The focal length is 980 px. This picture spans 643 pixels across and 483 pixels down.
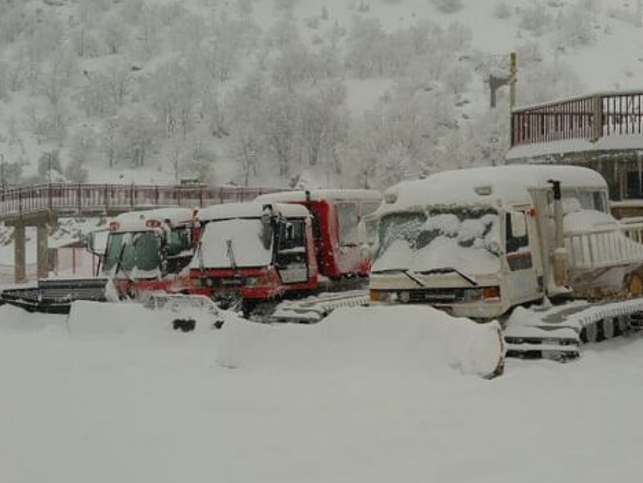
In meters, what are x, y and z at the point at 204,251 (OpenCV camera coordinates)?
(-1.89, 0.15, 15.64)

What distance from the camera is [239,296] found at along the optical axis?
15.1 m

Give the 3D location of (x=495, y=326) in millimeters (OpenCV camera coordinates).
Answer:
(1676, 820, 9651)

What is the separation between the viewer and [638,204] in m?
19.1

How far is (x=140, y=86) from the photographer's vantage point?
53.8m

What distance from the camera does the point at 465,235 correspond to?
1212 cm

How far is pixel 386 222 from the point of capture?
502 inches

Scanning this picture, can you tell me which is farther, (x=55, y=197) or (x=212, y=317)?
(x=55, y=197)

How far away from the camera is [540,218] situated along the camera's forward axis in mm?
13015

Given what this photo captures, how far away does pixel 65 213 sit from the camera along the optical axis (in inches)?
1386

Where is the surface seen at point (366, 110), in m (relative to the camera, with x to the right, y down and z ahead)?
(2.07, -6.13, 45.83)

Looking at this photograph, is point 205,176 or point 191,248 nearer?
point 191,248

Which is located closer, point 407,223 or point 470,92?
point 407,223

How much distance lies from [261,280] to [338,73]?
4030 cm

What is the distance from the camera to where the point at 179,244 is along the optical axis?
17.1 metres

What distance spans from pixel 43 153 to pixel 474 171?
1355 inches

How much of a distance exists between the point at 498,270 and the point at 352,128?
32.1 meters

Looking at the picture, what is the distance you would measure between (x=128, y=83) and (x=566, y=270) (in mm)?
44425

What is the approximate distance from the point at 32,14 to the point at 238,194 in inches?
1308

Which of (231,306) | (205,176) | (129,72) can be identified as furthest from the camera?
(129,72)

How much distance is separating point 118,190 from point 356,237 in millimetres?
20827

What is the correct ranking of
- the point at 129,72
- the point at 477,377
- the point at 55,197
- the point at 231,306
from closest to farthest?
1. the point at 477,377
2. the point at 231,306
3. the point at 55,197
4. the point at 129,72

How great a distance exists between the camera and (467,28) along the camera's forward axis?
62854mm
